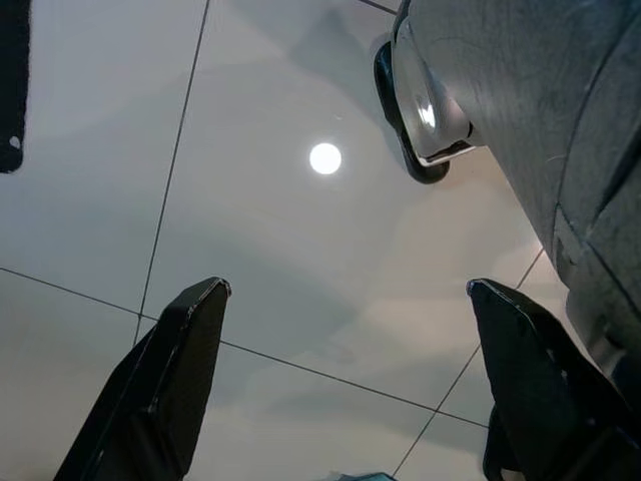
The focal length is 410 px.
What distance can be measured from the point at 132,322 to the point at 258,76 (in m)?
0.51

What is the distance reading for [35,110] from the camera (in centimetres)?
61.6

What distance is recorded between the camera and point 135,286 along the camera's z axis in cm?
73.0

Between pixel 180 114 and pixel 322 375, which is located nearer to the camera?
pixel 180 114

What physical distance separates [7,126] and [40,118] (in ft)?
0.19

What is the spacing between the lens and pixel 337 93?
577 millimetres

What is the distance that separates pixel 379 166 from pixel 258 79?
0.710 feet

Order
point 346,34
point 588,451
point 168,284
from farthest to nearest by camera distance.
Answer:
point 168,284
point 346,34
point 588,451

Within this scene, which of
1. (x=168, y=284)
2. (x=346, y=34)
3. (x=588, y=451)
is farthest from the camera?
(x=168, y=284)

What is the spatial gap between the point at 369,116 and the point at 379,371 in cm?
47.7

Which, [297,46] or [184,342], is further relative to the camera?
[297,46]

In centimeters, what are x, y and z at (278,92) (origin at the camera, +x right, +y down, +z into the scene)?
(-6.1, -20.7, 58.3)

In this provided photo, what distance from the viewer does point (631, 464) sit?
0.06 meters

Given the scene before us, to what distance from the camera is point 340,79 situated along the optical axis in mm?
569

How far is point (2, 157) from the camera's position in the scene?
65.1cm

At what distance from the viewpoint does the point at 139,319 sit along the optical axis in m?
0.76

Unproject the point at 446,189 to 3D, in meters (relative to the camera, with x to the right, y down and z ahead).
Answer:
(0.193, -0.072, 0.624)

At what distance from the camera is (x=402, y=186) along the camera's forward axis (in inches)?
24.62

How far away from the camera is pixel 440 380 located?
779mm

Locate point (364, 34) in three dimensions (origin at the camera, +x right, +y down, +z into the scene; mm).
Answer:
(58, -273, 545)

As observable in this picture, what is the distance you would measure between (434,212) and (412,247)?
0.221ft

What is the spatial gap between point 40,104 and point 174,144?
0.688ft
